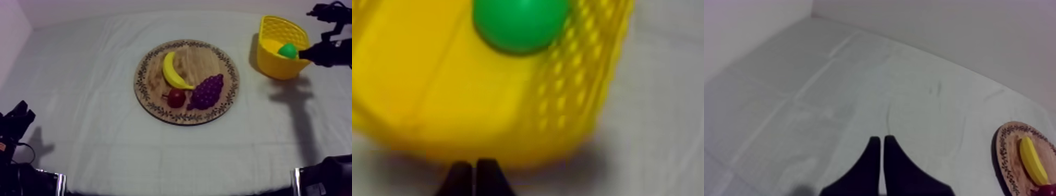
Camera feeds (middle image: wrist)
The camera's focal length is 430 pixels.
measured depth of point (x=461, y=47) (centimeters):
30.5
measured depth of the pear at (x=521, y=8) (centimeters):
26.1
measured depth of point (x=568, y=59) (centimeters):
27.0
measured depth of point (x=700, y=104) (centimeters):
33.5
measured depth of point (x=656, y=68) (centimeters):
33.5
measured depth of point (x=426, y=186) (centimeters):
27.5
